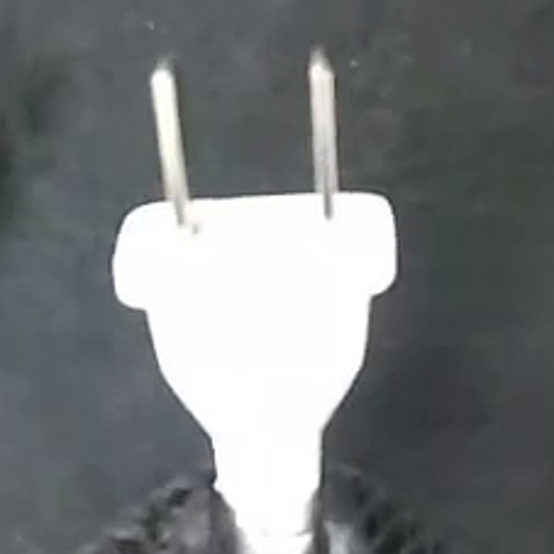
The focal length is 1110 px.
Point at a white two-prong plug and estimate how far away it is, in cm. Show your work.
Position in the image: (255, 286)
Edge pixels: (113, 270), (366, 324)
Apparent span = √((366 - 113)² + (324 - 270)²) = 259 px
Actual span ≈ 2.6 cm
Depth = focal length × actual span / apparent span = 1110 × 2.6 / 259 = 11.1 cm
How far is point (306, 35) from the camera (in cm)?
13.3
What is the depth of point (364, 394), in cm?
14.4
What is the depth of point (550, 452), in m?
0.147
